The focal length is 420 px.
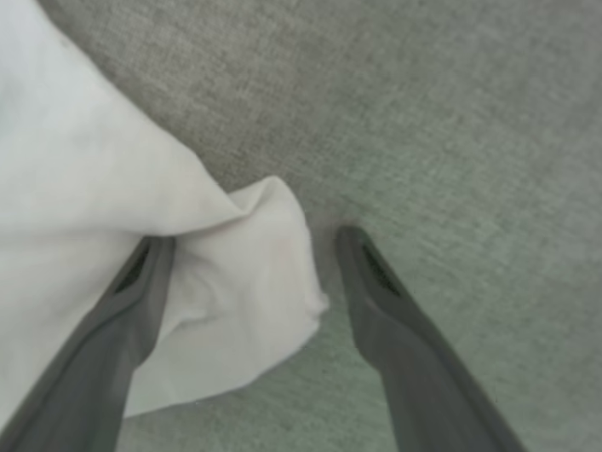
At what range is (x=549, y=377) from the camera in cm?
11.9

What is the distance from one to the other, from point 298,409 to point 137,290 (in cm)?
5.3

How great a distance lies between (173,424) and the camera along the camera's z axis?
0.101 meters

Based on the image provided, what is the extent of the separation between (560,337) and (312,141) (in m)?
0.085

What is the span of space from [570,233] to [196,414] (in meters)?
0.101

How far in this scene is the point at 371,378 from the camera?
0.354 ft

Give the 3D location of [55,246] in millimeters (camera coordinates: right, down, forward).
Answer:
(-55, 5, 87)

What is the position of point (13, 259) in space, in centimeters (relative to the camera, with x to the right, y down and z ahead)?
(-6.4, 0.8, 8.5)

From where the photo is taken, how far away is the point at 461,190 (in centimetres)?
9.6

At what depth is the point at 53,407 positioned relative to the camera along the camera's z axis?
0.196ft

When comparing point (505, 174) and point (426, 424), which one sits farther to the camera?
point (505, 174)

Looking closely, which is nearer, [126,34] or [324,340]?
[126,34]

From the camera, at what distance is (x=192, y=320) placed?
97 mm

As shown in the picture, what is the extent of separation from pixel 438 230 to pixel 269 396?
57mm

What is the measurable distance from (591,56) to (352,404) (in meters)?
0.097

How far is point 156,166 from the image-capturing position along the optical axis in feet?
0.272

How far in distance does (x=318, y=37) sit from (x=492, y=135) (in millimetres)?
43

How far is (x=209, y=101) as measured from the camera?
79 millimetres

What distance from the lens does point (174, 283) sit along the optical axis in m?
0.097

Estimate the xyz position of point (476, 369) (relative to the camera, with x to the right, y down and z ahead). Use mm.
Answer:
(45, 37, 113)
